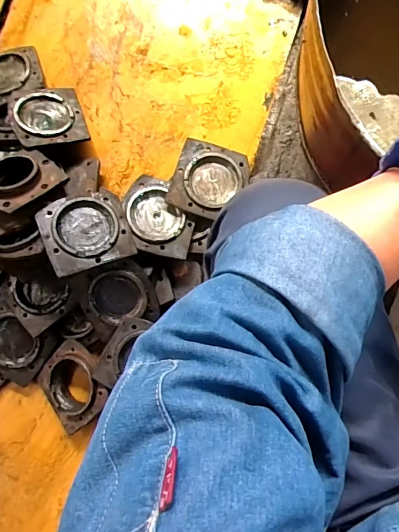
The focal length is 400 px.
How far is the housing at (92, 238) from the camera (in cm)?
85.5
